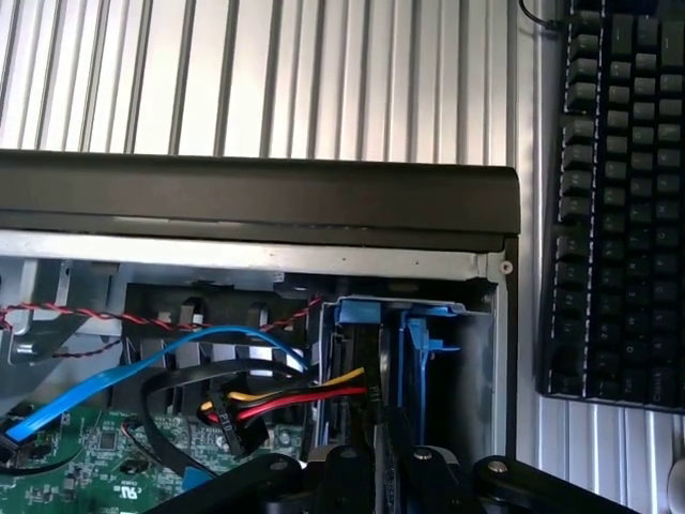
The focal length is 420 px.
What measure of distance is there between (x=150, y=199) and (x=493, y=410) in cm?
15.7

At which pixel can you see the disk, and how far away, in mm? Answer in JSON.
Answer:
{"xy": [383, 358], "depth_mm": 181}

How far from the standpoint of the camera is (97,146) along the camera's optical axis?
0.363 m

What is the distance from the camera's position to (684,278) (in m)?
0.285

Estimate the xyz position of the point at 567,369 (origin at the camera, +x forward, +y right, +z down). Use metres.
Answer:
(0.287, 0.155, 0.074)

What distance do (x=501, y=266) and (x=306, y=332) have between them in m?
0.112

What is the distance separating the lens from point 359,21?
1.182ft

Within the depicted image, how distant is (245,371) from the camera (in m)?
0.207

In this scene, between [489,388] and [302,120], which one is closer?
[489,388]

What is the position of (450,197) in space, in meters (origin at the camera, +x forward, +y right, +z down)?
(0.162, 0.042, -0.025)

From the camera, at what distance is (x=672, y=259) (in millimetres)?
287

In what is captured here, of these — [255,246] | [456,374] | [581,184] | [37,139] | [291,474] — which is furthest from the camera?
[37,139]

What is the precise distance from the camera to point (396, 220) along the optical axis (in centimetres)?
16.2

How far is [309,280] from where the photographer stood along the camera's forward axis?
0.607 ft

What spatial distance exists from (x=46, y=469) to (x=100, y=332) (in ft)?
0.446

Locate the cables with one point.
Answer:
(289, 391)

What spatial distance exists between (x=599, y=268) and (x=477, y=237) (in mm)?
181

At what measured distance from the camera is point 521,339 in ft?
1.047
